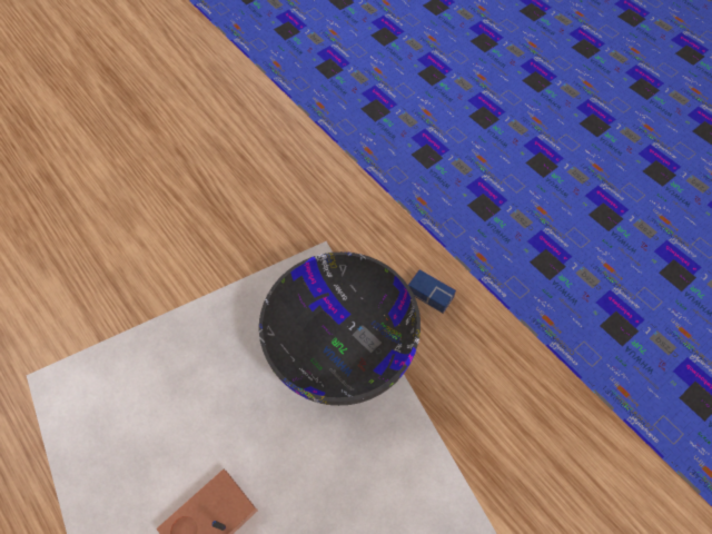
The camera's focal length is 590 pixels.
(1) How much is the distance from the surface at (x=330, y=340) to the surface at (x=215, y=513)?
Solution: 22cm.
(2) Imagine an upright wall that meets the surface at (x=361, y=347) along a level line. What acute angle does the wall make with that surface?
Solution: 90°.
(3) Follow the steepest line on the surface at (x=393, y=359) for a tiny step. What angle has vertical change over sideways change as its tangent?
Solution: 48°.
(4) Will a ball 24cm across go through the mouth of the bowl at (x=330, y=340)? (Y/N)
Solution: N.
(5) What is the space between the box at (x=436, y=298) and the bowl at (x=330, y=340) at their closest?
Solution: 3cm.
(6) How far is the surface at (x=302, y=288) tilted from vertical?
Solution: 27°.
